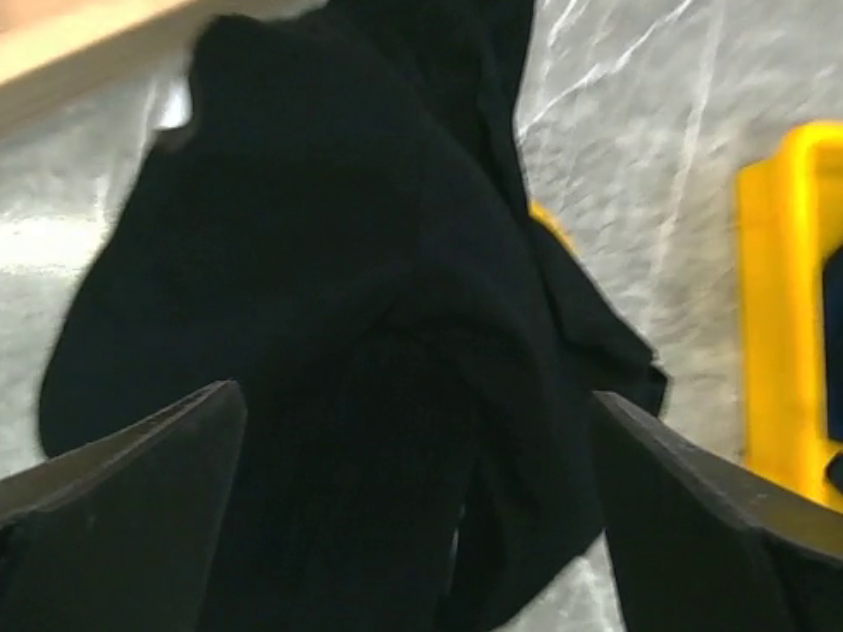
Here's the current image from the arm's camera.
Tell me whether the jaws would still fall short of the yellow tray located at 806,197 once pushed 110 mm along their axis. Answer yes or no. Yes
Is the yellow tray located at 806,197 located at the right of the gripper, in this picture? Answer yes or no. Yes
